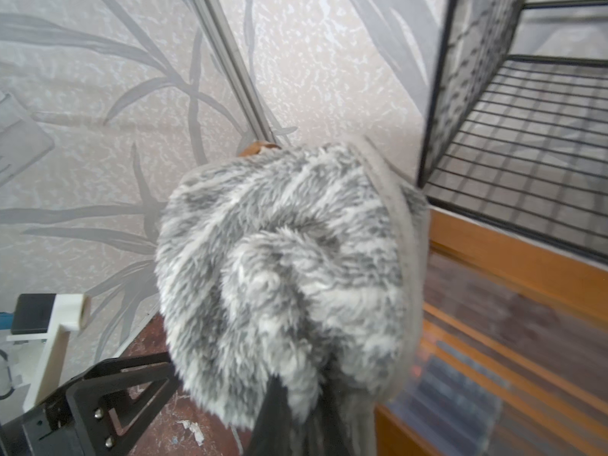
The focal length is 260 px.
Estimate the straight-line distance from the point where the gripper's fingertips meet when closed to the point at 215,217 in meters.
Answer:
0.06

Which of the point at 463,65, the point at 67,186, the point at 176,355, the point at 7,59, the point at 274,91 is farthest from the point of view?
the point at 274,91

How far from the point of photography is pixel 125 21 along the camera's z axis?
368 mm

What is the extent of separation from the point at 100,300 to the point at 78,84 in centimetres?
35.2

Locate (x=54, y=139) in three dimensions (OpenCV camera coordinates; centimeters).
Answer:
(-35.6, -11.7, 35.5)

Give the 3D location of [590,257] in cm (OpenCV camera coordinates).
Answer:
(11.3, 1.1, 10.4)

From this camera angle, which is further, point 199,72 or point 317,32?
point 199,72

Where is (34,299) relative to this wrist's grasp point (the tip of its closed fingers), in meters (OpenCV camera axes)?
(-0.232, 0.006, 0.120)

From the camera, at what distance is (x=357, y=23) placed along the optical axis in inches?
12.87

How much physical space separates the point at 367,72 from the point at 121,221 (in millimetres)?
476

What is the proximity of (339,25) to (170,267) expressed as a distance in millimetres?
374

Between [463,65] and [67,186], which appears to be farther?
[67,186]

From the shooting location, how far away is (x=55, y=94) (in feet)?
1.11

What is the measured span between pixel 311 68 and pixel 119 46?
0.949 ft

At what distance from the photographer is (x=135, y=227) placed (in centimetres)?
48.5

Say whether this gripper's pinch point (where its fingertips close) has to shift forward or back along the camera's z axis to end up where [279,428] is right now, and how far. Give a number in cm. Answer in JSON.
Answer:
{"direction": "back", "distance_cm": 3.2}

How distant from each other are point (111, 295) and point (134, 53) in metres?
0.41

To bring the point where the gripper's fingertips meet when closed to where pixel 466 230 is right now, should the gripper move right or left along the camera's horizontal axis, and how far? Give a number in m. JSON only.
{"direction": "right", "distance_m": 0.078}

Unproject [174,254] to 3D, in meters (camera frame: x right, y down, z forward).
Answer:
(-0.051, 0.010, 0.098)

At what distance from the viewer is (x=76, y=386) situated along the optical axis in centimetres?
18.7

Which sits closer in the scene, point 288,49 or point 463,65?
point 463,65

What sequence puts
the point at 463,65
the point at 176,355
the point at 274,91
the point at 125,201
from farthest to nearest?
the point at 274,91
the point at 125,201
the point at 463,65
the point at 176,355

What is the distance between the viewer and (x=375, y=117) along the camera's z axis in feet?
1.36

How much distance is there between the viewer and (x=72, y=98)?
35.4 cm

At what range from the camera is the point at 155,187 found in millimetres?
488

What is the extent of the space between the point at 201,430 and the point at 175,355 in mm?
382

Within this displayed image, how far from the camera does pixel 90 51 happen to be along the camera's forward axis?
0.35 metres
